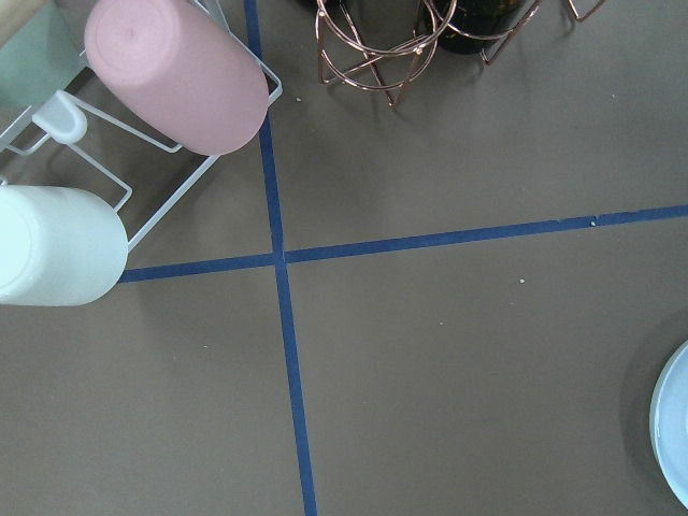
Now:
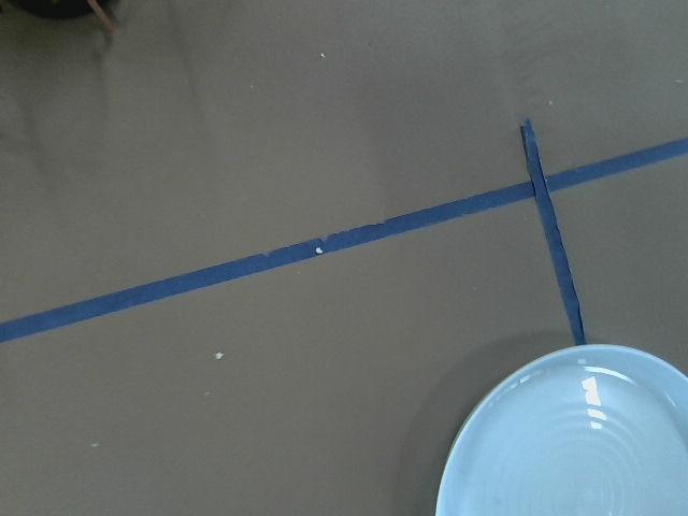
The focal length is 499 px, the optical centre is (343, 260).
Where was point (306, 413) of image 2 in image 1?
[571, 329]
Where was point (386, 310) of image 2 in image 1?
[632, 270]
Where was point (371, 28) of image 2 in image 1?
[646, 81]
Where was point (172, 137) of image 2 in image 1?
[511, 136]
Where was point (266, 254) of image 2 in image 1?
[559, 220]
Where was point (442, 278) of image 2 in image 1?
[673, 256]
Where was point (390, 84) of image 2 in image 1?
[655, 120]
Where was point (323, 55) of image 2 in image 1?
[612, 95]
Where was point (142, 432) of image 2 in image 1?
[467, 321]
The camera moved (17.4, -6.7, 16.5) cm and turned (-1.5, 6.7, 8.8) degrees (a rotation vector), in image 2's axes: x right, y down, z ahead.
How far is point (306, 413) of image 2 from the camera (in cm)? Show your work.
Same point in image 1: (571, 329)
Lens distortion: small
Corrected for the turn = (571, 329) rotated by (1.5, -6.7, -8.8) degrees = (510, 283)
Parallax in x = 510 − 306 = 204 px
Pixels from centre = 510 − 343 = 167 px
Depth = (focal length × move right − pixels from centre × move ahead) ÷ parallax = (499 × 17.4 − 167 × 16.5) ÷ 204 = (8682.6 − 2755.5) ÷ 204 = 5927.1 ÷ 204 = 29.1 cm
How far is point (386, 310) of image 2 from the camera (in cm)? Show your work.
Same point in image 1: (632, 270)
Lens distortion: small
Corrected for the turn = (632, 270) rotated by (1.5, -6.7, -8.8) degrees = (556, 219)
Parallax in x = 556 − 386 = 170 px
Pixels from centre = 556 − 343 = 213 px
Depth = (focal length × move right − pixels from centre × move ahead) ÷ parallax = (499 × 17.4 − 213 × 16.5) ÷ 170 = (8682.6 − 3514.5) ÷ 170 = 5168.1 ÷ 170 = 30.4 cm
